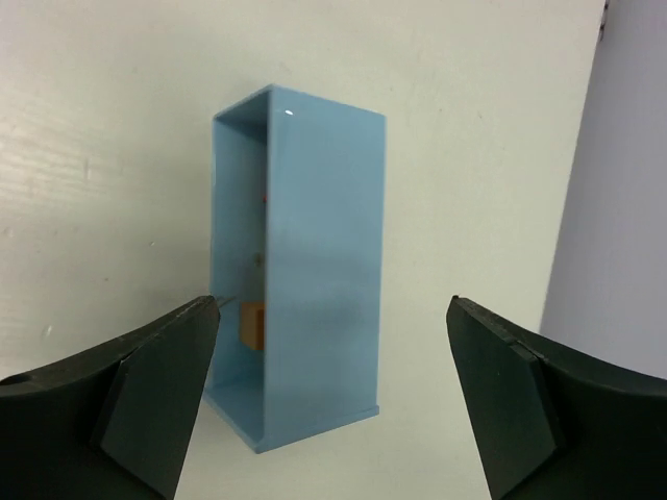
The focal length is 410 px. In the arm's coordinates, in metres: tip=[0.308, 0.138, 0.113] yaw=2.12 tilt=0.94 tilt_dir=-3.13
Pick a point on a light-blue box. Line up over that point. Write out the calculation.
Light-blue box: at (299, 156)
Spot straight below the gripper: (283, 290)
Error right in the picture ~ 0.009 m
Error up in the picture ~ 0.058 m
Picture right, in the arm's axes = (cos(yaw), sin(yaw)) = (cos(2.12), sin(2.12)) = (-0.522, 0.853)
Picture up, in the arm's axes = (-sin(yaw), cos(yaw)) = (-0.853, -0.522)
Move = error right * picture right + error up * picture up = 0.009 * (-0.522, 0.853) + 0.058 * (-0.853, -0.522) = (-0.054, -0.023) m
Goal = tip + move = (0.308, 0.138) + (-0.054, -0.023) = (0.254, 0.115) m
Distance to move = sqrt((-0.054)**2 + (-0.023)**2) = 0.059 m
Lined up before the move (within 0.02 m)? 0.059 >= 0.02, so no
